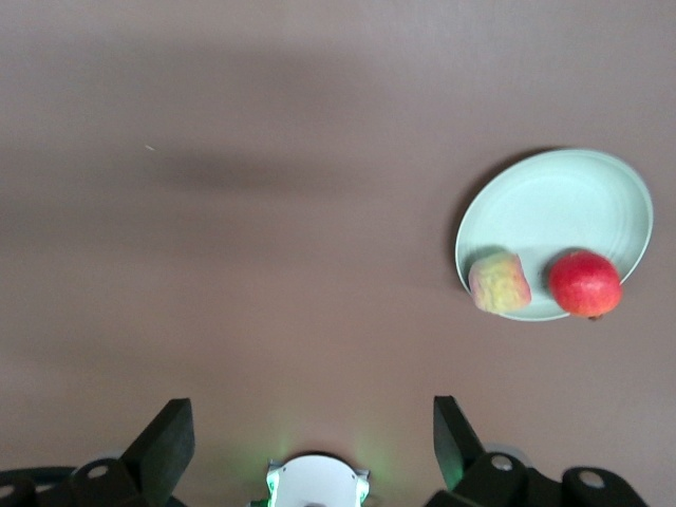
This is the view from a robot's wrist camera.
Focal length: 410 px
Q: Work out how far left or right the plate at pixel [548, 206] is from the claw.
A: 10.5 inches to the right
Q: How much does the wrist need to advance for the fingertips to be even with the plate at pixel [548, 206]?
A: about 13.3 inches
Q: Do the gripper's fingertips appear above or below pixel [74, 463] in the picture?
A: above
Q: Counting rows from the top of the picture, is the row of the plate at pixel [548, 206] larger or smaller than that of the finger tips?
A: smaller
